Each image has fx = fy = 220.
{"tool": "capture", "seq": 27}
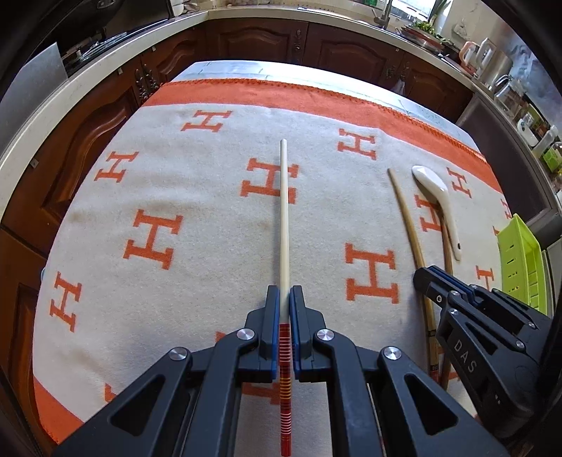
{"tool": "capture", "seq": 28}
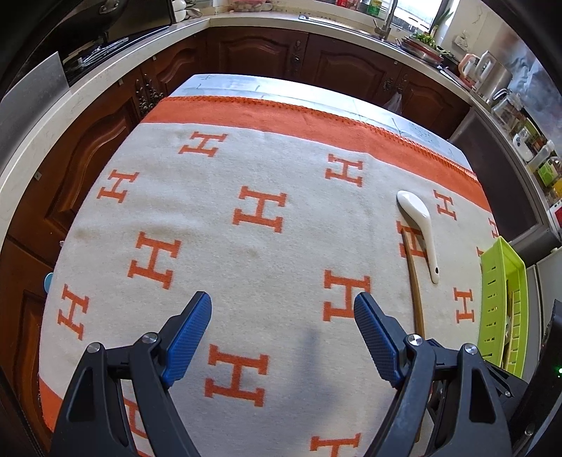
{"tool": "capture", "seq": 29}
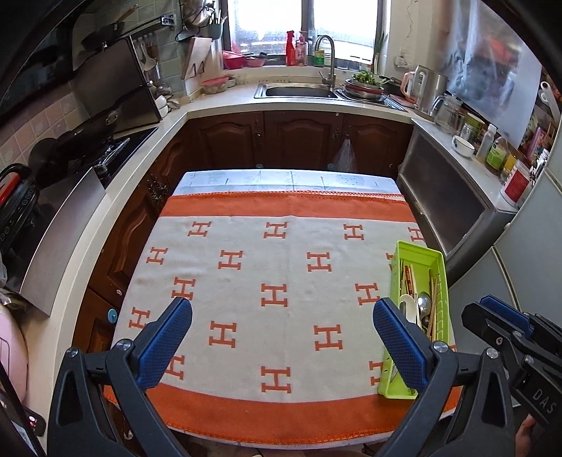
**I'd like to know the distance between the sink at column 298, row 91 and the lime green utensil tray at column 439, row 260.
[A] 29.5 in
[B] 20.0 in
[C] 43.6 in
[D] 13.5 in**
C

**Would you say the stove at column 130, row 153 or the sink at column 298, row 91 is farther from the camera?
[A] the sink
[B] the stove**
A

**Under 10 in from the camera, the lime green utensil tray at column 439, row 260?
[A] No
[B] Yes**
A

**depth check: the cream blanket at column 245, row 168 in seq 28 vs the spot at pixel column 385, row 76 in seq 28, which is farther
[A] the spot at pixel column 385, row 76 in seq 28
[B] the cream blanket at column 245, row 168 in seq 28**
A

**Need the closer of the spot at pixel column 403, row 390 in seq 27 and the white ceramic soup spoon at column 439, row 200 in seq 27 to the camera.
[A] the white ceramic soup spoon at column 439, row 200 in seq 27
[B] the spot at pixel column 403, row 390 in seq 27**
B

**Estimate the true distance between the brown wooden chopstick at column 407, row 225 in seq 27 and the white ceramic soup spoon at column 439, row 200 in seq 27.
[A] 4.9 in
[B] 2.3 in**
B

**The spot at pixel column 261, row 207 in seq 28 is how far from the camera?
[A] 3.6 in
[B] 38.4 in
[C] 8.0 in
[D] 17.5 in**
C

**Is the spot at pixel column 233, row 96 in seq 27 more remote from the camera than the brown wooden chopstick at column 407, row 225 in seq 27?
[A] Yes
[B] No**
A

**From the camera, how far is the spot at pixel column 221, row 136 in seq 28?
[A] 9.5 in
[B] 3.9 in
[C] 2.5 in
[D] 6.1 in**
A

